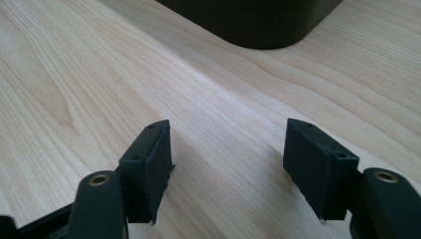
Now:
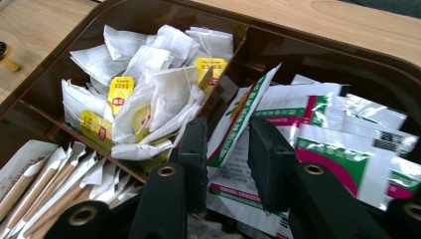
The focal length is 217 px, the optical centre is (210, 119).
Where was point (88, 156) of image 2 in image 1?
out of view
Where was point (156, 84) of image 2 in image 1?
out of view
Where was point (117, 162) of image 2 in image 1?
out of view
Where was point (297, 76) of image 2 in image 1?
out of view
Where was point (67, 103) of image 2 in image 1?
out of view
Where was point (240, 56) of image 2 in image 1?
out of view
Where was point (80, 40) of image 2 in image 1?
out of view
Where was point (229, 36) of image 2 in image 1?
out of view
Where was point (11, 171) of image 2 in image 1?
out of view
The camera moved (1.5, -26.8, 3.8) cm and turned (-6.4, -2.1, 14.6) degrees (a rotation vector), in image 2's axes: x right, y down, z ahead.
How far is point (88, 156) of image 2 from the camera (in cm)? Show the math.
Same point in image 1: out of view, so can't triangulate
Depth ≈ 15.7 cm
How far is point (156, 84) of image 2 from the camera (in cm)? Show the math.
Same point in image 1: out of view, so can't triangulate
Depth ≈ 14.7 cm
